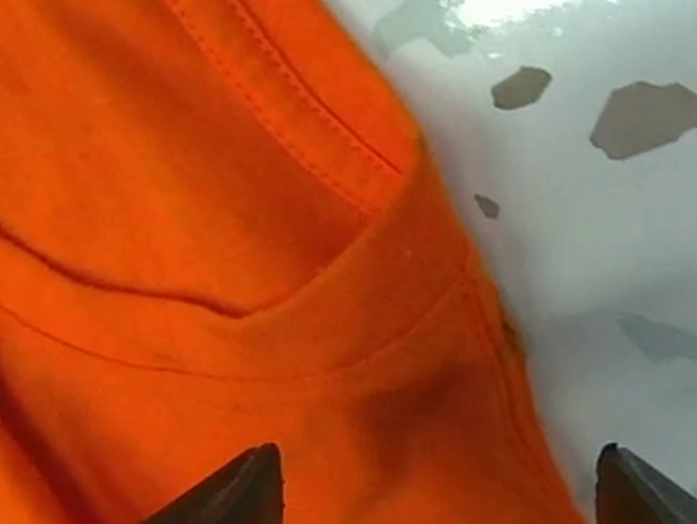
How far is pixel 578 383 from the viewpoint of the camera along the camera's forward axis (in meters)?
0.162

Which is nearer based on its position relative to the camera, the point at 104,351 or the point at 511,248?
the point at 511,248

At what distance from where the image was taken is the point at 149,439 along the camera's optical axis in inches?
7.62

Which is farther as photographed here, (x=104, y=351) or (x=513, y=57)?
(x=104, y=351)

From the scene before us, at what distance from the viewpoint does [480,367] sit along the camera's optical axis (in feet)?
0.527

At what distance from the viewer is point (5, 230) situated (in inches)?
7.58

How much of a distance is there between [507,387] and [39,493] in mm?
103

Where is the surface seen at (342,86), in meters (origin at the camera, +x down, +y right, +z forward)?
(-0.031, -0.001, 0.162)

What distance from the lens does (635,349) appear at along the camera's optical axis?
0.157m

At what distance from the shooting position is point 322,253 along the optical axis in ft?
0.560

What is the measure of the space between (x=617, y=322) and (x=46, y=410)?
0.403ft

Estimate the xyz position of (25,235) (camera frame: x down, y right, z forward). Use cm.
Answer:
(-0.5, -6.6, 19.1)

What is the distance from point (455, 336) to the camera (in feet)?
0.516

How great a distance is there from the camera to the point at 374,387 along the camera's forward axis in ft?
0.541

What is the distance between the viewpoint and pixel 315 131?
0.544ft

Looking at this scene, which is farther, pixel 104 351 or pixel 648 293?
pixel 104 351

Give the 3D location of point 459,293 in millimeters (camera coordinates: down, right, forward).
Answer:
(6, 20, 155)

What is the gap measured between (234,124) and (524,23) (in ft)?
0.183

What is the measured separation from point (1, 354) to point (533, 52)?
0.420 ft

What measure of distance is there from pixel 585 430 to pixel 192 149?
0.092 metres
